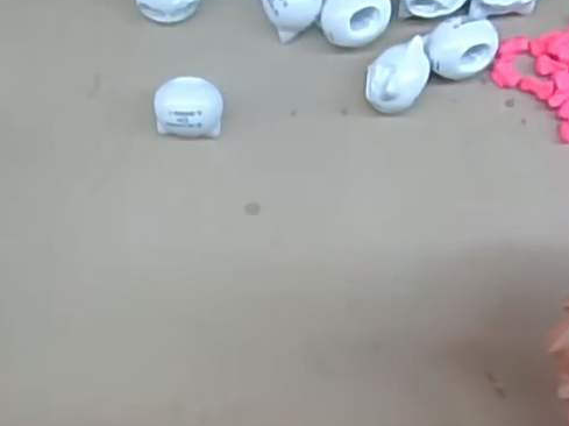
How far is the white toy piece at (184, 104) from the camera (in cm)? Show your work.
Opposite edges: (153, 107), (224, 107)
Physical size ≈ 2.8 cm
Size in the image = 224 − 153 = 71 px
Focal length ≈ 690 px
Depth = focal length × physical size / size in the image = 690 × 2.8 / 71 = 27.2 cm
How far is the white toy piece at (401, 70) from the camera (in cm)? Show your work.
Opposite edges: (397, 44), (397, 114)
Physical size ≈ 2.7 cm
Size in the image = 114 − 44 = 70 px
Depth = focal length × physical size / size in the image = 690 × 2.7 / 70 = 26.6 cm
